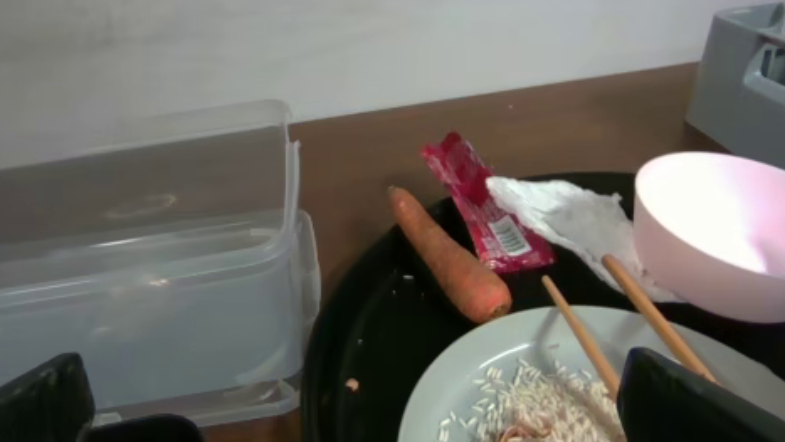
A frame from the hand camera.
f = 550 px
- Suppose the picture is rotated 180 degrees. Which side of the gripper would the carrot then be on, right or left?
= left
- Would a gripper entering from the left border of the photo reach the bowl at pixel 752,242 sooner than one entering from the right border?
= no
